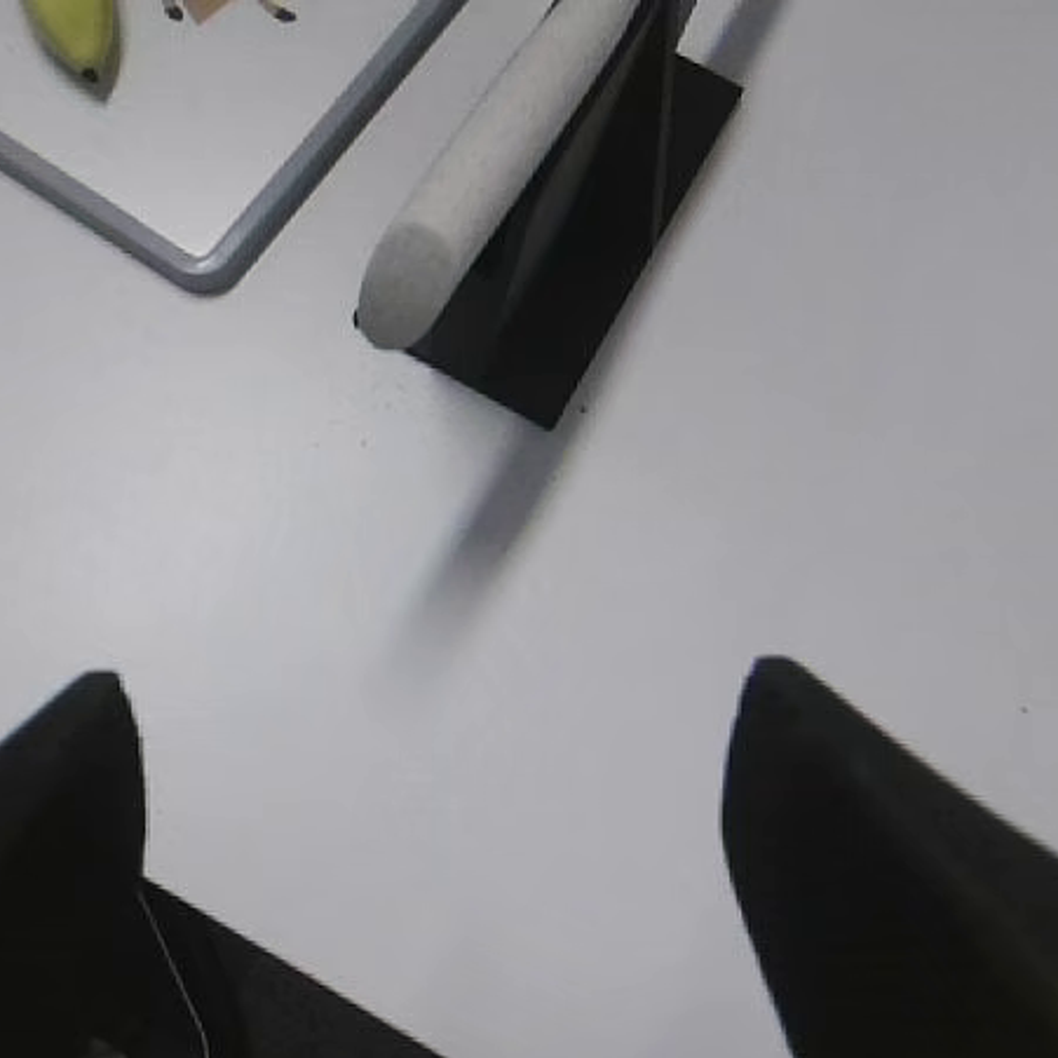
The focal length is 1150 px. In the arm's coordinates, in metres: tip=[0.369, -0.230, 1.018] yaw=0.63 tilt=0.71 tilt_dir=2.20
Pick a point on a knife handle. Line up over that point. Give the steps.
Knife handle: at (475, 167)
Where the gripper would land: (434, 820)
Offset right in the image ≈ 0.009 m
Offset up in the image ≈ 0.130 m
Image right, in the arm's axes = (cos(yaw), sin(yaw)) = (cos(0.63), sin(0.63)) = (0.808, 0.589)
Image up, in the arm's axes = (-sin(yaw), cos(yaw)) = (-0.589, 0.808)
Move = offset right × image right + offset up × image up = 0.009 × (0.808, 0.589) + 0.130 × (-0.589, 0.808) = (-0.069, 0.110) m
Goal = tip + move = (0.369, -0.230) + (-0.069, 0.110) = (0.300, -0.120) m
Distance to move = √((-0.069)² + 0.110²) = 0.130 m
Lined up before the move (within 0.02 m)? 0.130 ≥ 0.02, so no
